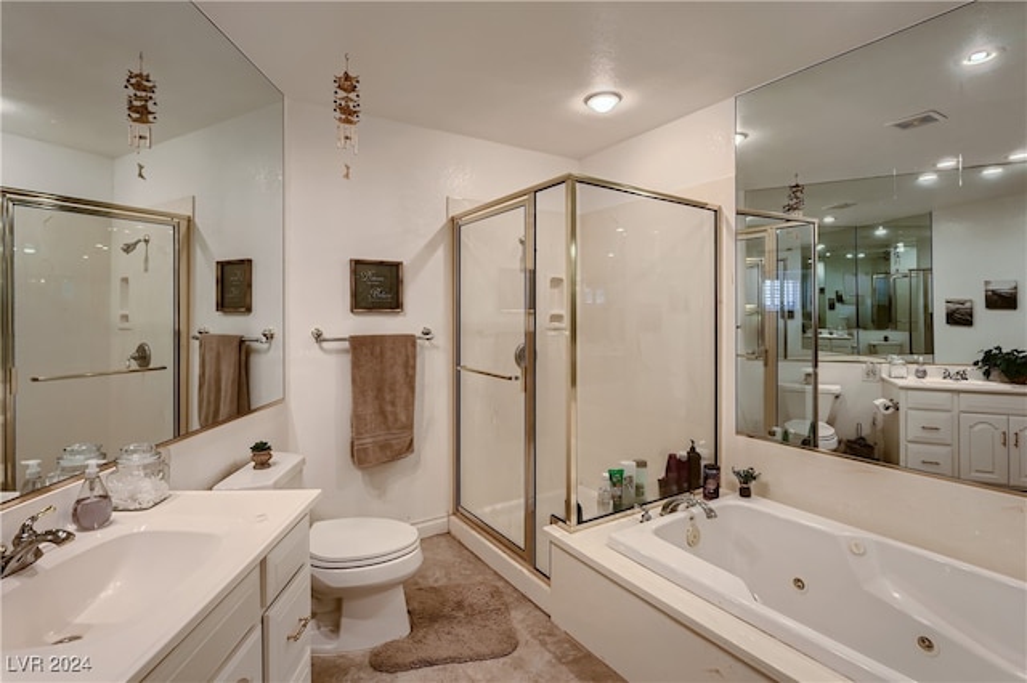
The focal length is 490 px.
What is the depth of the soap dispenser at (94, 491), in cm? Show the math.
Edge pixels: (99, 463), (78, 530)
Real span ≈ 17.5 cm
Span in pixels = √((99 − 78)² + (530 − 463)²) = 70 px
Depth = focal length × real span / span in pixels = 490 × 17.5 / 70 = 122.5 cm
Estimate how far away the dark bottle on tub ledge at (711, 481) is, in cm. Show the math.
Edge pixels: (712, 463), (711, 500)
Real span ≈ 17.8 cm
Span in pixels = √((712 − 711)² + (500 − 463)²) = 37 px
Depth = focal length × real span / span in pixels = 490 × 17.8 / 37 = 235.7 cm
